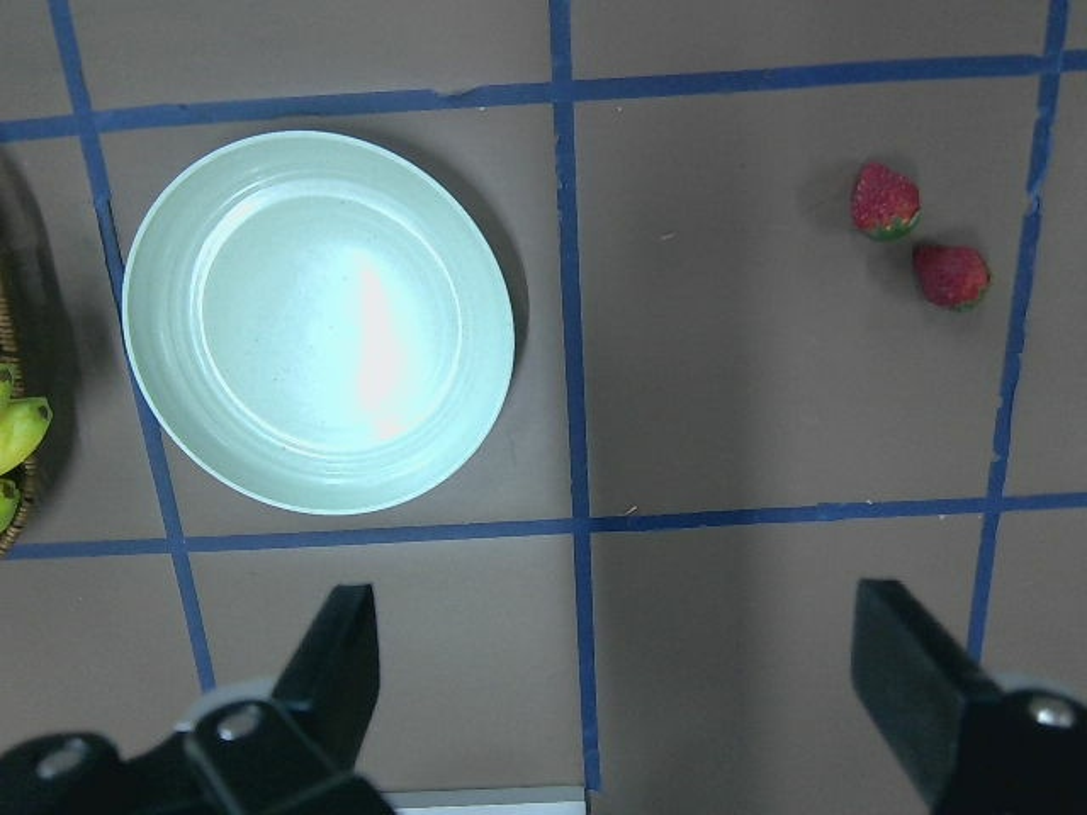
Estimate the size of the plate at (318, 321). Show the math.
True span ≈ 19.8 cm
Opposite edges: (206, 157), (428, 489)
Apparent span = √((428 - 206)² + (489 - 157)²) = 399 px
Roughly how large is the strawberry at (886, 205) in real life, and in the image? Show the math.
True span ≈ 3.3 cm
Opposite edges: (853, 189), (915, 220)
Apparent span = √((915 - 853)² + (220 - 189)²) = 69 px
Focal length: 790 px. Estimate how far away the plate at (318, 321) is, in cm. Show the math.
Depth = focal length · true span / apparent span = 790 · 19.8 / 399 = 39.2 cm
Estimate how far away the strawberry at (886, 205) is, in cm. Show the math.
Depth = focal length · true span / apparent span = 790 · 3.3 / 69 = 37.8 cm
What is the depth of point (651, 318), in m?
0.426
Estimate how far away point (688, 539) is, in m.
0.468
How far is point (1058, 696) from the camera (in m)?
0.101
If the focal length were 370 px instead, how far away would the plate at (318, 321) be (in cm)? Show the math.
Depth = focal length · true span / apparent span = 370 · 19.8 / 399 = 18.4 cm
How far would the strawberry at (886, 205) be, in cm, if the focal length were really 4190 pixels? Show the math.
Depth = focal length · true span / apparent span = 4190 · 3.3 / 69 = 200.4 cm
